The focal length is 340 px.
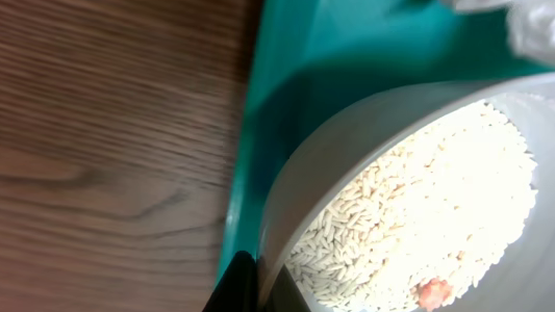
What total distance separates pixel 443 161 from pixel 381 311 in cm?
6.4

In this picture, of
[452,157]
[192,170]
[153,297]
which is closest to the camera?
[452,157]

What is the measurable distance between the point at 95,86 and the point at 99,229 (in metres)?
0.066

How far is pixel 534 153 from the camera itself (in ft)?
0.363

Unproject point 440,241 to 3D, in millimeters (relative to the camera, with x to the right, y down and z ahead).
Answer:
(58, 31, 124)

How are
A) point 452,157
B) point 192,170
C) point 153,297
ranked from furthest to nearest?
point 153,297, point 192,170, point 452,157

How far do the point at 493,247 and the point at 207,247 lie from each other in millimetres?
113

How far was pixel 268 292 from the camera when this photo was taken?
2.77 inches

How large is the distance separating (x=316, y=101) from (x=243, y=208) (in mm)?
54

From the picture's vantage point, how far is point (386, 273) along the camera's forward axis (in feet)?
0.411

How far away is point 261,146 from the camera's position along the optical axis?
0.126 m

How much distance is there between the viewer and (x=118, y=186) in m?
0.138

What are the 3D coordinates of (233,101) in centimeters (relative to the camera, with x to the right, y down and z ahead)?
(-1.6, -2.0, 12.4)

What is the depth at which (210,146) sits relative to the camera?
13.1cm

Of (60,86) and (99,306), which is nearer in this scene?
(60,86)

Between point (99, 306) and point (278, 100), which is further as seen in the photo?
point (99, 306)

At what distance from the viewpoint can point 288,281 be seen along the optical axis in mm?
75

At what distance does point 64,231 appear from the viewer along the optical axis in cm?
14.7

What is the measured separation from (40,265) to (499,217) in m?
0.196

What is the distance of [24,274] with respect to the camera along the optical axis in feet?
0.516

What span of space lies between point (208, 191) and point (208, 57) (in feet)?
0.181

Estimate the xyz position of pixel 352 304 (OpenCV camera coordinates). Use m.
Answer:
(0.028, 0.055, 0.129)

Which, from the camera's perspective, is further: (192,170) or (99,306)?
(99,306)
